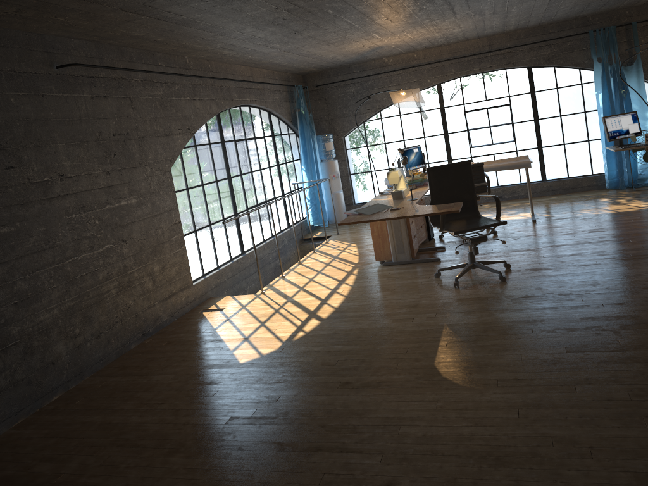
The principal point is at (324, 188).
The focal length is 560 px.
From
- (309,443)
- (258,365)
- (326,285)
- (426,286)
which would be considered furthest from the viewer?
(326,285)

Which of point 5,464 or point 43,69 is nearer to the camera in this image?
point 5,464

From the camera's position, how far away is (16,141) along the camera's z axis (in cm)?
374

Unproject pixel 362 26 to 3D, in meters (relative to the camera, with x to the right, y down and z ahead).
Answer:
(0.41, -1.71, 5.88)

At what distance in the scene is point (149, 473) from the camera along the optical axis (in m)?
2.67

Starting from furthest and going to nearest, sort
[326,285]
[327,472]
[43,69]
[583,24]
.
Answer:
1. [583,24]
2. [326,285]
3. [43,69]
4. [327,472]

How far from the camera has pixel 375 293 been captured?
494 centimetres

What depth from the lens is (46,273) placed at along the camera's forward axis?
12.6 feet

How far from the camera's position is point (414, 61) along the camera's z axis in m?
8.81

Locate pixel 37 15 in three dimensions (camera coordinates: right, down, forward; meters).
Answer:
(-1.85, -1.12, 3.61)

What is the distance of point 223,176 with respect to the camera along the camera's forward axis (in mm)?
33764

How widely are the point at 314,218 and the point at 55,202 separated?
4902 millimetres

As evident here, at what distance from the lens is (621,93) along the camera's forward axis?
307 inches

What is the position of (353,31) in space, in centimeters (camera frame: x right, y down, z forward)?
(32, -171, 608)

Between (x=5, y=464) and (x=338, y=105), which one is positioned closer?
(x=5, y=464)

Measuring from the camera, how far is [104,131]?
4571 mm

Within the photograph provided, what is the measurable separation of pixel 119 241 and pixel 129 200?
376mm

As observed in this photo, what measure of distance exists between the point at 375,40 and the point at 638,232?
3679mm

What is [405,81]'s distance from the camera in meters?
8.90

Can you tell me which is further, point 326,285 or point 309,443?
point 326,285

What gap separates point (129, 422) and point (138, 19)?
109 inches

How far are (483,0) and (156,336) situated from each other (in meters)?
4.43

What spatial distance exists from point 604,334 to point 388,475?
5.79 feet
